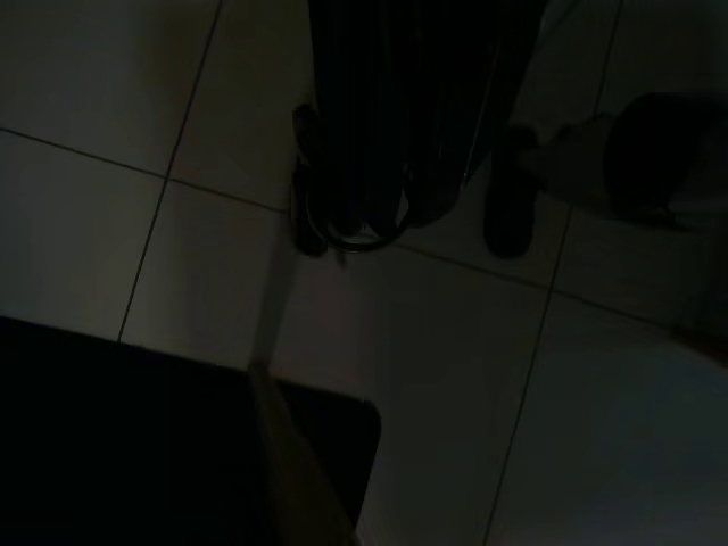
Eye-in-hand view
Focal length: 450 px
Distance of the spot at (104, 124) from the lens?
a: 59 cm
b: 97 cm

a

How far off is the spot at (27, 299) from whoever took this picture?
a: 59 cm
b: 152 cm
c: 94 cm

a

Camera distance of the spot at (281, 339)?
a: 64 cm
b: 21 cm
c: 37 cm
d: 12 cm

a

Compute the depth of the spot at (211, 304) in camera coordinates.
a: 30 cm
b: 7 cm
c: 62 cm
d: 15 cm

c

